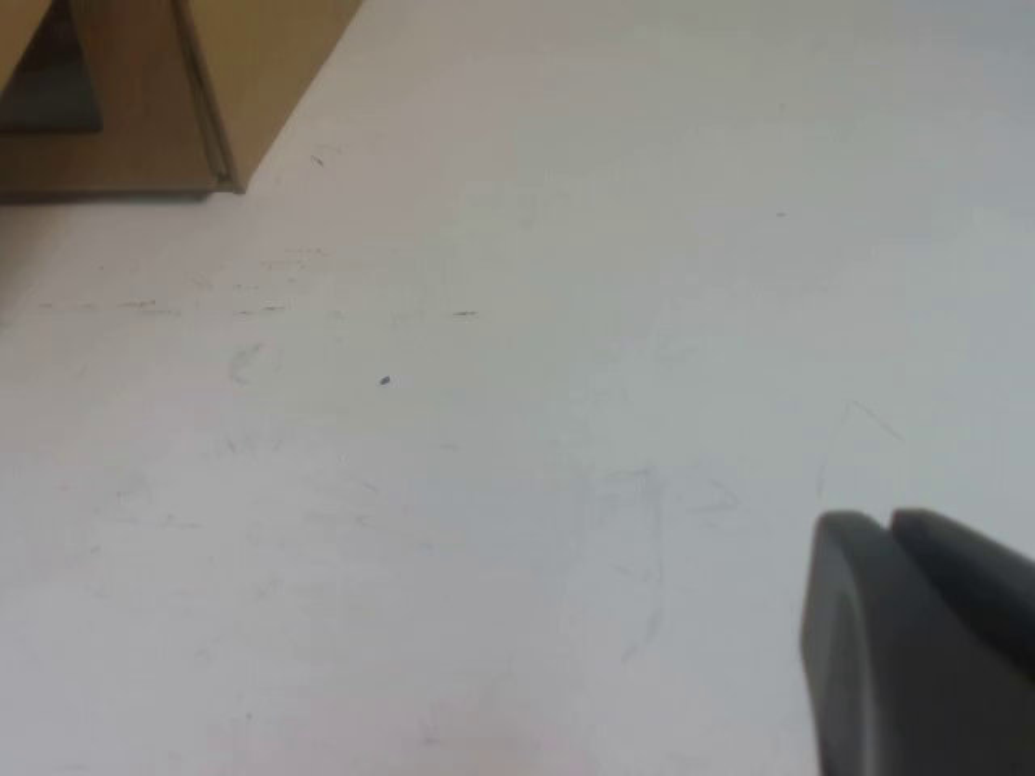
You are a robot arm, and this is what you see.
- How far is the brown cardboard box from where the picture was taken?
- Looks like 44.2 cm.
